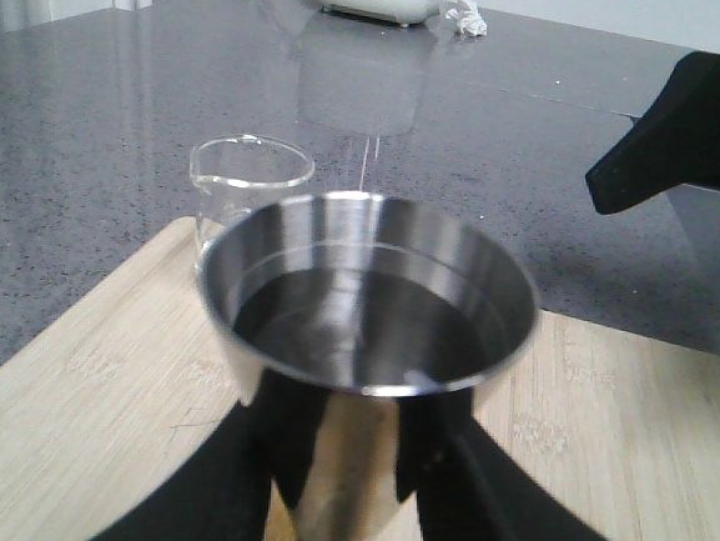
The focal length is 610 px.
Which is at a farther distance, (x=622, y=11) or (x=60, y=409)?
(x=622, y=11)

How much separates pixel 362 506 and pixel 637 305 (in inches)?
11.70

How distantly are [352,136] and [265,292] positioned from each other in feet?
1.323

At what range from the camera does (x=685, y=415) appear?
9.85 inches

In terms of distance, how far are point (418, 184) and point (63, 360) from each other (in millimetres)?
283

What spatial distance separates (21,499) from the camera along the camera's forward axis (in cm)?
16.9

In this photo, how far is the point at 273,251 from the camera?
10.8 centimetres

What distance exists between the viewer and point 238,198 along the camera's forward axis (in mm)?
233

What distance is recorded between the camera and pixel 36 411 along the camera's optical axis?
0.193m

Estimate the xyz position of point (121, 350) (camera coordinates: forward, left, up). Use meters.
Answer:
(0.222, 0.086, -0.029)

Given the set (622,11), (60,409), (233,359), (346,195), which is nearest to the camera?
(233,359)

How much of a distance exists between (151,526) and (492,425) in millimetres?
173

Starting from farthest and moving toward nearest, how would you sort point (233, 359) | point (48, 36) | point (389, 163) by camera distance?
point (48, 36) > point (389, 163) > point (233, 359)

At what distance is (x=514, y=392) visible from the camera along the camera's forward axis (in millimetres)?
243

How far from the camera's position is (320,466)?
8.8cm

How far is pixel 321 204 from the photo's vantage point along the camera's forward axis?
0.110 m

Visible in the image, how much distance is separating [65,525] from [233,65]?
1.700 feet

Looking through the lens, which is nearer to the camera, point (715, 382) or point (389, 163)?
point (715, 382)

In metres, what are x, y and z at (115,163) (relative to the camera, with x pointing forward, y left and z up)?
(0.383, 0.153, 0.067)

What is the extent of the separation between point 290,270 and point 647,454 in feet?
0.583

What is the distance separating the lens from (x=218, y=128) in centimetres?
46.2

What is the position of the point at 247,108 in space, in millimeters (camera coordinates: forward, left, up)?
(509, 94, 135)

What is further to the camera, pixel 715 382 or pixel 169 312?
pixel 715 382
